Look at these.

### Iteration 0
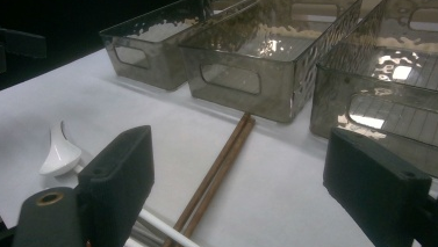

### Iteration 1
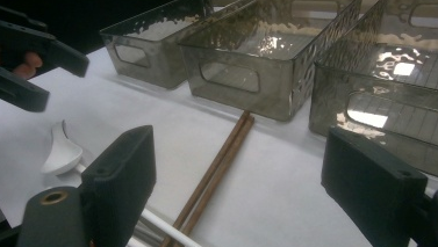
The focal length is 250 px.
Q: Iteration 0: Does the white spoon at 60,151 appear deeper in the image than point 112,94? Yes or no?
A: no
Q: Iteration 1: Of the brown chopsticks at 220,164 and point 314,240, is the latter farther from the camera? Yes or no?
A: no

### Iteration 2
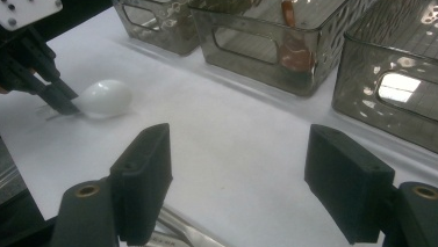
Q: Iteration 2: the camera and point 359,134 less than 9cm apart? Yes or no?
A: no
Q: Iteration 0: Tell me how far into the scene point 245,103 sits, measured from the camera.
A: 30.0cm

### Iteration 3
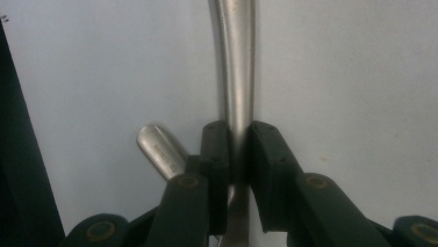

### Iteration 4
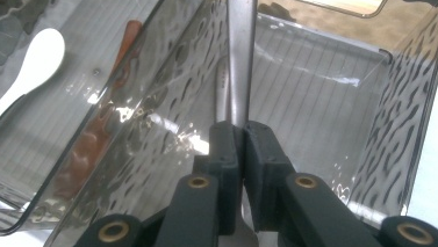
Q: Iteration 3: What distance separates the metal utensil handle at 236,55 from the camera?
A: 8.8cm
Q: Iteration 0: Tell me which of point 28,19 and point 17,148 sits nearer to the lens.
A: point 17,148
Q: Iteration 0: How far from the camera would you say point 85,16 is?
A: 58.4cm
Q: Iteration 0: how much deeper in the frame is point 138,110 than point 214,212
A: 14.1cm
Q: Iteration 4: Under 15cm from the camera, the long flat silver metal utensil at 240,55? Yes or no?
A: yes
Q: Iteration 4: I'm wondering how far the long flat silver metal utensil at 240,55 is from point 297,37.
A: 19.4cm
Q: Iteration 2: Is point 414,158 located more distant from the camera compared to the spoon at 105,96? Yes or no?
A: no
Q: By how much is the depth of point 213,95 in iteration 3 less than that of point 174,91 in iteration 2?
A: 20.4cm
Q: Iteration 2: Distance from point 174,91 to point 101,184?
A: 24.8cm
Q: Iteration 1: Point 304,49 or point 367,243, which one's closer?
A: point 367,243
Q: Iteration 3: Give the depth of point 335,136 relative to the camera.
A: 11.1cm
